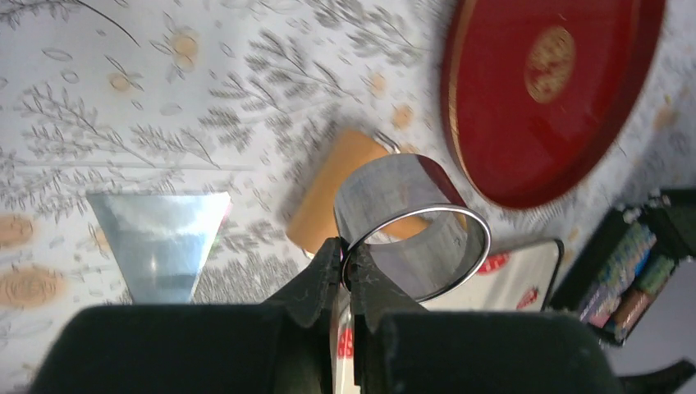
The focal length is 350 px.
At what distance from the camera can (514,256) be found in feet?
1.476

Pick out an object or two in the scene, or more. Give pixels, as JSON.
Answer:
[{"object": "ring", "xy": [395, 192]}]

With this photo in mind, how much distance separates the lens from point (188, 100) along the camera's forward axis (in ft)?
0.719

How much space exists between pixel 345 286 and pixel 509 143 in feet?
1.036

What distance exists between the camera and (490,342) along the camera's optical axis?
32 millimetres

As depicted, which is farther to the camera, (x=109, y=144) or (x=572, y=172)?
(x=572, y=172)

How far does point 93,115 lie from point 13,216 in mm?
74

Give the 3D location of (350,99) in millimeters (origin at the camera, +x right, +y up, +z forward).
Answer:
(1, 77, 270)

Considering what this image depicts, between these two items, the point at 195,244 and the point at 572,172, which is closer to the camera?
the point at 195,244

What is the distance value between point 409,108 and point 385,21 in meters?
0.071

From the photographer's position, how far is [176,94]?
8.46 inches

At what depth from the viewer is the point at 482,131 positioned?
1.128 ft

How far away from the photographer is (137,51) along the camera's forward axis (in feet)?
0.650

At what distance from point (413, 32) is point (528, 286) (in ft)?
1.305

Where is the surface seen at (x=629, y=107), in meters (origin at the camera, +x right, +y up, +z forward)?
(0.332, 0.111, 0.415)

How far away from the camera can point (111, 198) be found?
0.717 feet

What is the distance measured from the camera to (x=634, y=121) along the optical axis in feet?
1.562
